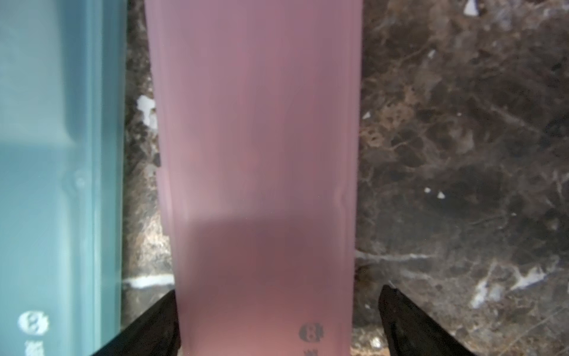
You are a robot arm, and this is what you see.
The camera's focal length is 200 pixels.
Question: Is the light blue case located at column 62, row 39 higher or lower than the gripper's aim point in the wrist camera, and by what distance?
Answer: Up: 10.0 centimeters.

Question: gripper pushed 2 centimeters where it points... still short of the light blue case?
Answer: Yes.

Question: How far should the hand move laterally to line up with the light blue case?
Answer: Left: 8.9 centimeters.

